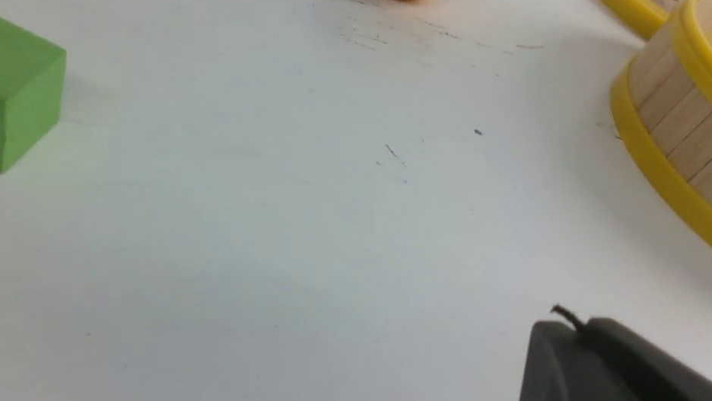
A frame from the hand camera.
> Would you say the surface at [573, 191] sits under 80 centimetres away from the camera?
yes
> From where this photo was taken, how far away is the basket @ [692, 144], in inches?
14.7
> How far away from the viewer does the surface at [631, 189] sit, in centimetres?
38.1
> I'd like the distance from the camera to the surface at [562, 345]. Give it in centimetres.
10.7
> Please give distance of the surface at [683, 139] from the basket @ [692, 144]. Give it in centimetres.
0.6
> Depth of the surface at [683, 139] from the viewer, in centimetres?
37.8
